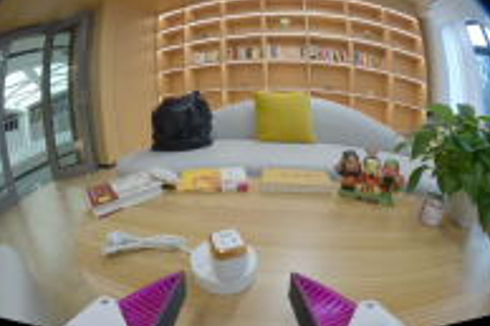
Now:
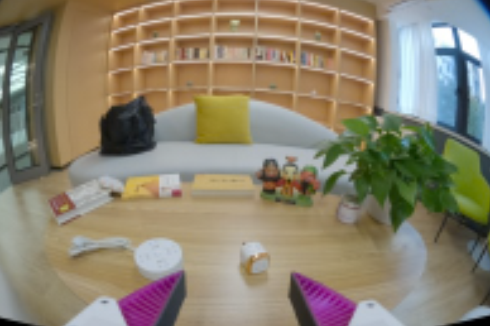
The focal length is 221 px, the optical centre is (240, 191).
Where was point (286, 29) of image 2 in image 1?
[337, 28]
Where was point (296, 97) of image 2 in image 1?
[354, 97]
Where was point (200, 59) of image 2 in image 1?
[253, 59]
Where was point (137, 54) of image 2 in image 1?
[188, 54]
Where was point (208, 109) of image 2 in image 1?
[268, 106]
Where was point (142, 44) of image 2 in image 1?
[192, 44]
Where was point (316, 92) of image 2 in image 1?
[372, 92]
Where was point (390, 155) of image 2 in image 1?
[471, 146]
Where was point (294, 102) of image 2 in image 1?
[351, 102]
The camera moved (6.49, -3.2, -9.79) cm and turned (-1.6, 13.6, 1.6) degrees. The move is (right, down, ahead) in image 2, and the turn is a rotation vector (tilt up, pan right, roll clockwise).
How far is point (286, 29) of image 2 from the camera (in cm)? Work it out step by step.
Same point in image 1: (337, 28)
Lens distortion: too large to triangulate
Depth by eye ≈ 230.3 cm
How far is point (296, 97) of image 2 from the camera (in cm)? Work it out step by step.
Same point in image 1: (354, 97)
Lens distortion: too large to triangulate
Depth by eye ≈ 268.0 cm
